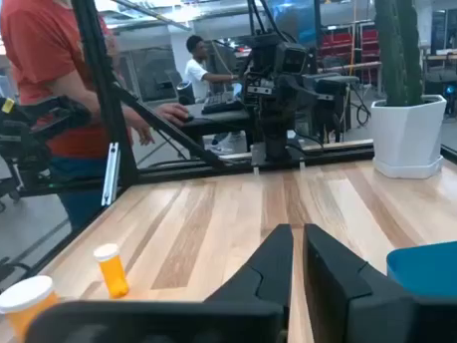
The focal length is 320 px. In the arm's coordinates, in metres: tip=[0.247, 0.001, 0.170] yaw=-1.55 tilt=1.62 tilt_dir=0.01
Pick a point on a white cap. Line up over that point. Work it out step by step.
White cap: at (31, 290)
Where the gripper would land: below the picture
Gap right in the picture ≈ -0.256 m
Gap up in the picture ≈ 0.166 m
Picture right, in the arm's axes = (cos(yaw), sin(yaw)) = (cos(-1.55), sin(-1.55)) = (0.021, -1.000)
Picture up, in the arm's axes = (-sin(yaw), cos(yaw)) = (1.000, 0.021)
Move = gap right × picture right + gap up × picture up = -0.256 × (0.021, -1.000) + 0.166 × (1.000, 0.021) = (0.161, 0.259) m
Target = tip + move = (0.247, 0.001) + (0.161, 0.259) = (0.408, 0.260) m
Distance to move = √(0.161² + 0.259²) = 0.305 m
Already lined up (within 0.02 m)? 0.305 ≥ 0.02, so no
